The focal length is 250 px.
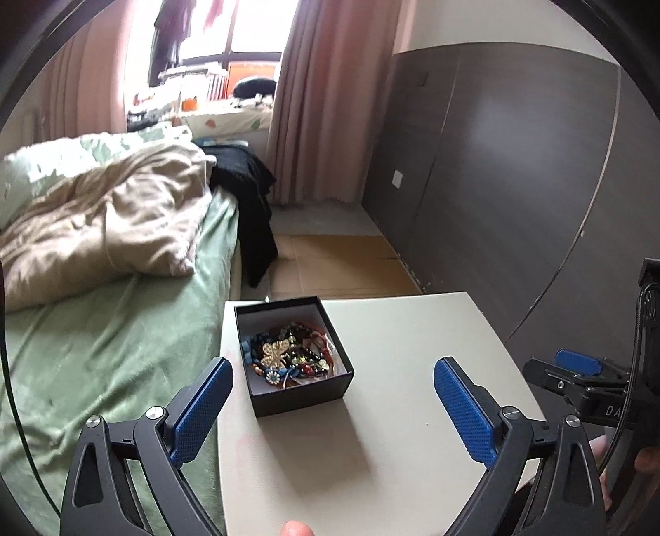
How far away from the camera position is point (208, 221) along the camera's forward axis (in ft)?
1.732

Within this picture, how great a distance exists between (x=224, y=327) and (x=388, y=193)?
1.337m

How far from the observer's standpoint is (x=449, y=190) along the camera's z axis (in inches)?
36.59

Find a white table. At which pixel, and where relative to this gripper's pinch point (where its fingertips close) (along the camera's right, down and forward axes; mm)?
[404,433], offset (83, 133, 117)

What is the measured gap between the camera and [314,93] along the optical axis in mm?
1154

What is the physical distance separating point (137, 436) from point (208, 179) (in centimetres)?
74.0

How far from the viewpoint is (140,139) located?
0.819 metres

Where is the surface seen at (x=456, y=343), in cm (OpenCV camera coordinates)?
(19.5, 9.0, 36.0)

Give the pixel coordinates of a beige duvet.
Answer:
(103, 223)

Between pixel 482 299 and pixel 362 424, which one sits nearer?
pixel 362 424

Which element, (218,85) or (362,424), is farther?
(218,85)

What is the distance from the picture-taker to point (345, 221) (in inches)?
62.57

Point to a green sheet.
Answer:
(99,351)

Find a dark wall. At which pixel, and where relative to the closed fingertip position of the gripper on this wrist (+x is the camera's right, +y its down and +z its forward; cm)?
(516,186), offset (58.7, -35.6, 47.5)

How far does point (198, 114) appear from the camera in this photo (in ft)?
3.774

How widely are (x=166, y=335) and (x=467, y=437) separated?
1.144 feet

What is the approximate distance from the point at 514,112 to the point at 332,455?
1009mm

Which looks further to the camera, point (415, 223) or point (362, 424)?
point (415, 223)

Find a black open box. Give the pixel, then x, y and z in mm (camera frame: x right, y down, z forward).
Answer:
[294, 359], at (-41, 79, 268)

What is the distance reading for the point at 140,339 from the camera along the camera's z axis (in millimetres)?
271

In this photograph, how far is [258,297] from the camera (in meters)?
0.992

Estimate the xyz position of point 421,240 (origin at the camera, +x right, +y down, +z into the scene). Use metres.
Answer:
(0.430, -0.224, 1.151)
